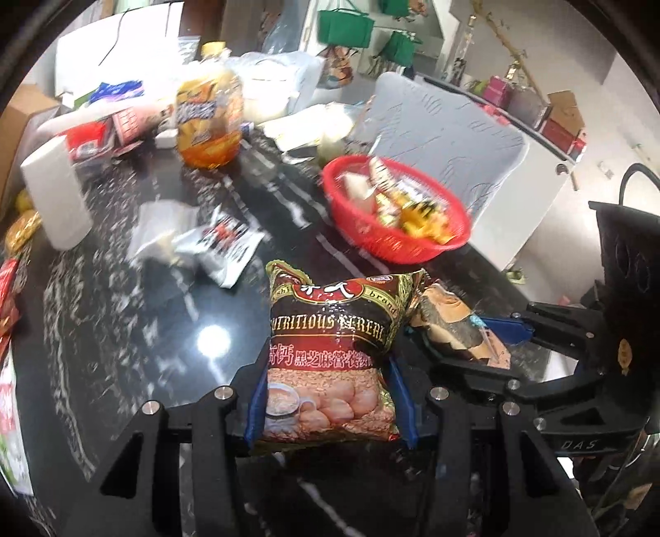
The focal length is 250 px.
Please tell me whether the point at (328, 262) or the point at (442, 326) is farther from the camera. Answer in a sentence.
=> The point at (328, 262) is the more distant one.
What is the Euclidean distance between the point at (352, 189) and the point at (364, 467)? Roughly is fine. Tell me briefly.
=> Approximately 25 cm.
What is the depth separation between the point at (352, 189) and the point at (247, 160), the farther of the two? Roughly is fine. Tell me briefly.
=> Close to 11 cm.
